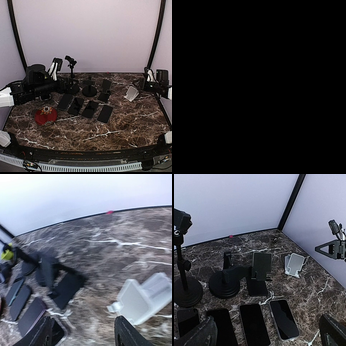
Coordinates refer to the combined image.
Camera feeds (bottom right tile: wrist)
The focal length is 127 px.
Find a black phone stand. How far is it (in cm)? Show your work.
Location: (260, 270)
Opposite edges: (258, 296), (259, 252)
Size in the image = sqrt((259 - 258)^2 + (296 - 252)^2) = 44 px
Actual size: about 15.4 cm
Distance from the camera = focal length * actual size / size in the image = 127 * 15.4 / 44 = 44.4 cm
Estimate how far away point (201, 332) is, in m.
0.069
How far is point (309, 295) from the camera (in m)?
0.498
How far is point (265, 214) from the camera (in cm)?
73.7
